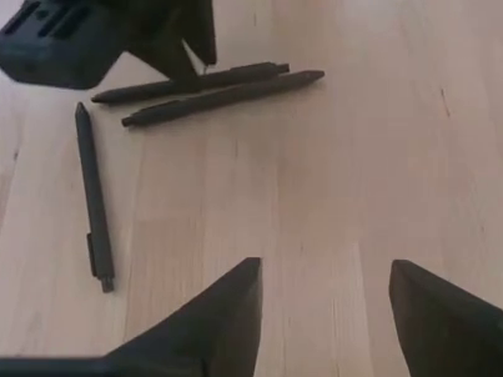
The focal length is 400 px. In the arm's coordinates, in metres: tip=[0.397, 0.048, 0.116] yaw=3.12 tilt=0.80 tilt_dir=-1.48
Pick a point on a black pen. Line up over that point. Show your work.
Black pen: pixel (97, 239)
Going straight down, the gripper lands at: (332, 351)
Error right in the image ≈ -0.144 m
Error up in the image ≈ 0.068 m
Image right, in the arm's axes = (cos(yaw), sin(yaw)) = (cos(3.12), sin(3.12)) = (-1.000, 0.022)
Image up, in the arm's axes = (-sin(yaw), cos(yaw)) = (-0.022, -1.000)
Move = error right × image right + error up × image up = -0.144 × (-1.000, 0.022) + 0.068 × (-0.022, -1.000) = (0.143, -0.071) m
Target = tip + move = (0.397, 0.048) + (0.143, -0.071) = (0.540, -0.023) m
Length of the move = √(0.143² + (-0.071)²) = 0.160 m
Lined up before moving (within 0.02 m)? 0.160 ≥ 0.02, so no
